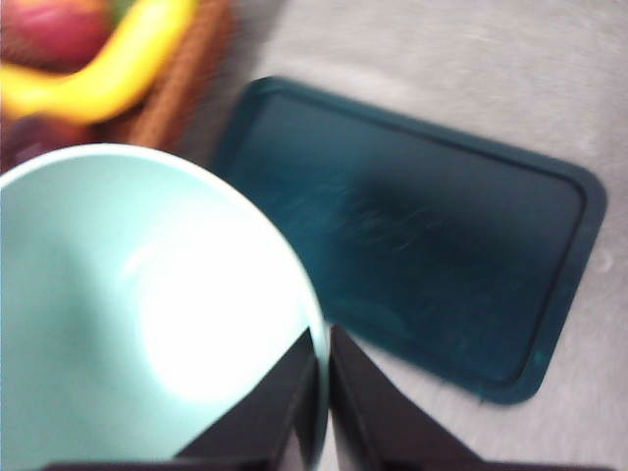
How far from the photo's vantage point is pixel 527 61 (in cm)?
31.3

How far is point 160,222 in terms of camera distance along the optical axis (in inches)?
6.19

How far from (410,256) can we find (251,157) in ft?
0.471

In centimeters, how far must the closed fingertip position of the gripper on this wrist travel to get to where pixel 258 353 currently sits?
4.7

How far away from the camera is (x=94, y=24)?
0.338m

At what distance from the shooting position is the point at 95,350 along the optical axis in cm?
16.5

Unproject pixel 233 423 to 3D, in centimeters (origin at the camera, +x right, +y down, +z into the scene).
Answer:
(-1.5, 3.2, 7.6)

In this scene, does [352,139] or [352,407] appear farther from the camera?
[352,139]

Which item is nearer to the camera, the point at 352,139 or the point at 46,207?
the point at 46,207

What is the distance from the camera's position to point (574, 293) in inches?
10.68

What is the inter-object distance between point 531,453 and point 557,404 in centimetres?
3.3

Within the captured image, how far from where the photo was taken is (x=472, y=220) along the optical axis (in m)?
0.295

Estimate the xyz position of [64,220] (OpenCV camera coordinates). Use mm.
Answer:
(-85, -5, 147)

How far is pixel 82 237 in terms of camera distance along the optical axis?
155 millimetres

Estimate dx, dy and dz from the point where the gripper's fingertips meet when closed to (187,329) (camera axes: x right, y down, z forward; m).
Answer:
(-0.051, 0.006, 0.044)

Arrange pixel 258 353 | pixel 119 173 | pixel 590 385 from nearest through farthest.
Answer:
pixel 119 173 → pixel 258 353 → pixel 590 385

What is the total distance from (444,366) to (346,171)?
0.148m

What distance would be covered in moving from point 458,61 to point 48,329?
303mm

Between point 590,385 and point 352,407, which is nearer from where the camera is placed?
point 352,407

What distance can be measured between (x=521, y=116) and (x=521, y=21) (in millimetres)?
74

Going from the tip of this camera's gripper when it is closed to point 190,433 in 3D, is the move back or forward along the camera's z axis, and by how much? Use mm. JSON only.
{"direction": "forward", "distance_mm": 36}

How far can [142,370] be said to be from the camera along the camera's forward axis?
16.8 cm

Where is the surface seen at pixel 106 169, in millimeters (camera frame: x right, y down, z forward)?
(-64, -19, 132)

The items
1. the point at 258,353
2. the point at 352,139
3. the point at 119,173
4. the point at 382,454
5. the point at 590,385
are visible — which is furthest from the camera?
the point at 352,139

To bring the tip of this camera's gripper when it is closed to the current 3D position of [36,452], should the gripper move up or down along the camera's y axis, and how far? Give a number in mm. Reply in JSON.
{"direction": "down", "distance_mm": 40}

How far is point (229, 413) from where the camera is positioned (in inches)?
3.10

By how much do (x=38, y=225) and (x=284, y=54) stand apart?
26.5cm
